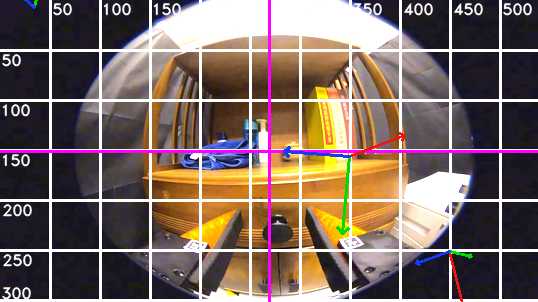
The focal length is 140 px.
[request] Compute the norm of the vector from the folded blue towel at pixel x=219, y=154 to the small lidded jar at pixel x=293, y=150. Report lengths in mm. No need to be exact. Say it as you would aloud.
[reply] two hundred fifty-one millimetres
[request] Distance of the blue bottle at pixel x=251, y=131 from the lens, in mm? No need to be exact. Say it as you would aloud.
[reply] four hundred seventy-seven millimetres
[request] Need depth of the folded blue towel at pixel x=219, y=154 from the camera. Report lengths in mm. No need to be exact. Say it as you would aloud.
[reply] three hundred five millimetres
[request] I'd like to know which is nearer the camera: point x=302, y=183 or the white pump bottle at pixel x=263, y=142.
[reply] point x=302, y=183
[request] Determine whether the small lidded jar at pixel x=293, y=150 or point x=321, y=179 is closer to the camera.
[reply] point x=321, y=179
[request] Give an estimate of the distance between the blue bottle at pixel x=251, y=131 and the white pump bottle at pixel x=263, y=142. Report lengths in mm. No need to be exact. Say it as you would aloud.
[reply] sixty-seven millimetres
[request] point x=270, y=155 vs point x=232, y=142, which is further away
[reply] point x=270, y=155
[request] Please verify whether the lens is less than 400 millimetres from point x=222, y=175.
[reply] yes
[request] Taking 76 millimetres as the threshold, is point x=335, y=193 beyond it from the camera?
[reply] yes
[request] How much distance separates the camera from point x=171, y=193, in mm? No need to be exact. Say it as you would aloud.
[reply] one hundred ninety-one millimetres
